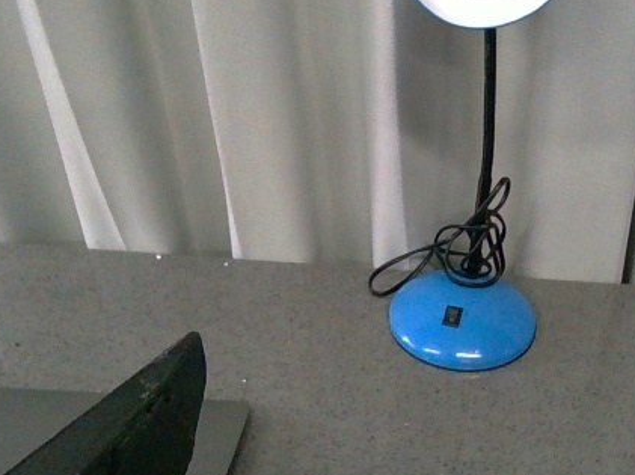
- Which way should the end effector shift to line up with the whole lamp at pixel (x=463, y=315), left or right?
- Right
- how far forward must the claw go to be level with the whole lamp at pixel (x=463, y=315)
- 34.7 cm
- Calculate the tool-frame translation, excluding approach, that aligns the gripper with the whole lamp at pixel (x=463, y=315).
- 5.6 cm right / 27.8 cm down
